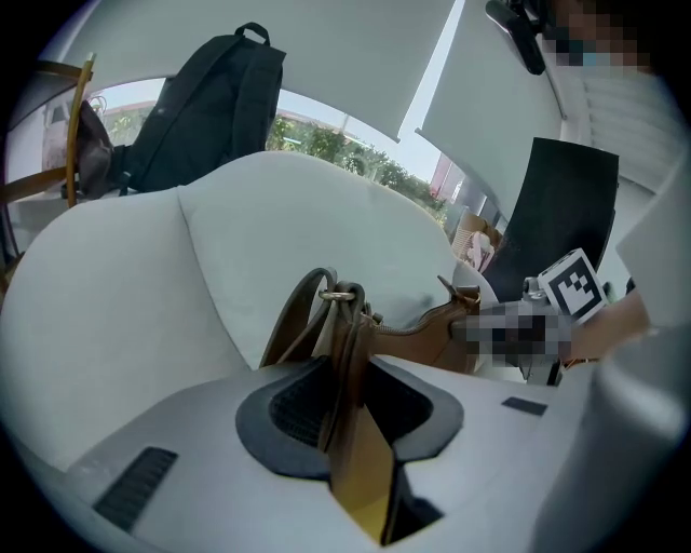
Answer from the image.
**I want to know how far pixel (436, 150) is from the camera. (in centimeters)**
50.2 cm from the camera.

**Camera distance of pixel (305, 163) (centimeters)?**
18.3 cm from the camera.

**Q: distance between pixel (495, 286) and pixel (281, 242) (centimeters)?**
About 72.9 cm, straight-line.

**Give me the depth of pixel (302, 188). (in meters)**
It's about 0.176 m away.

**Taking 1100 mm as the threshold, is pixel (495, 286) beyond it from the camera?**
no

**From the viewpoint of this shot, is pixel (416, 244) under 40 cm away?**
yes

